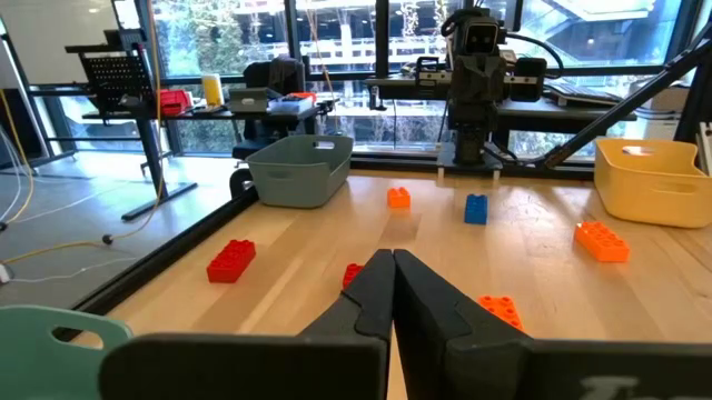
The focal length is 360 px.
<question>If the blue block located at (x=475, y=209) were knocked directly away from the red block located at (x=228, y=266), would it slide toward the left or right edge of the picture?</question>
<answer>right</answer>
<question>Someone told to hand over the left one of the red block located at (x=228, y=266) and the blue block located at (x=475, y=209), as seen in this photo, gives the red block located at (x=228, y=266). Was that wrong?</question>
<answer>no</answer>
